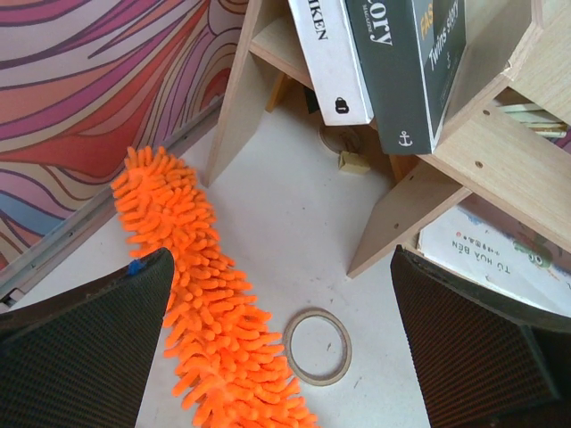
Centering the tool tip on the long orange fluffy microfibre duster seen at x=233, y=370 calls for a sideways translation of 3.7 centimetres left.
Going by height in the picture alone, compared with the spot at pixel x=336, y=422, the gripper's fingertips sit higher.
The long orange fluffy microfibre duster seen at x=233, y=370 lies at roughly 25.9 centimetres from the camera.
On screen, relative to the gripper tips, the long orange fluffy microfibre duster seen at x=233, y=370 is lower.
